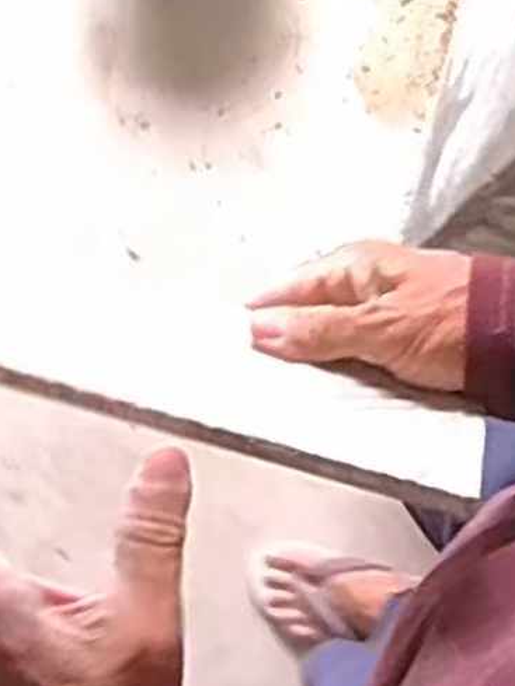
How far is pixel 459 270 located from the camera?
412 millimetres

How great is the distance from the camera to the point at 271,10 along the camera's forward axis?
4.449 feet

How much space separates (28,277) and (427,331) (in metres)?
0.991

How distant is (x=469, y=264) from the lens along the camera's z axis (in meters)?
0.412

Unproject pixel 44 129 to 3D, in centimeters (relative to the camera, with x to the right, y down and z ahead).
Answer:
(-28.6, -28.5, 135.9)

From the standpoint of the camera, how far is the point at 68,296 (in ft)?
4.345

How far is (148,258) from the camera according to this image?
1.346 m

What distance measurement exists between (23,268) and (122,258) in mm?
127

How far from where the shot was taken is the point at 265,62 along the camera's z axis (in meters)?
1.362

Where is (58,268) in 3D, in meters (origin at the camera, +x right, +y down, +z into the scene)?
(-0.254, -0.097, 1.323)

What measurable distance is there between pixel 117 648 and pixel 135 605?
13mm

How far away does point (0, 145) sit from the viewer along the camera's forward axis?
135.4 centimetres

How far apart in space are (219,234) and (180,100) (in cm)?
19.1

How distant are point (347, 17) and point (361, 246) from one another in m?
1.002

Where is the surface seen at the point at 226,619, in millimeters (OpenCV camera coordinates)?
(-38, 328, 1343)

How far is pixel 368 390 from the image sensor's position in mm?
411

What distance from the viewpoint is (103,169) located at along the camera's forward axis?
4.423ft

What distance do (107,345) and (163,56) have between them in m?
0.393
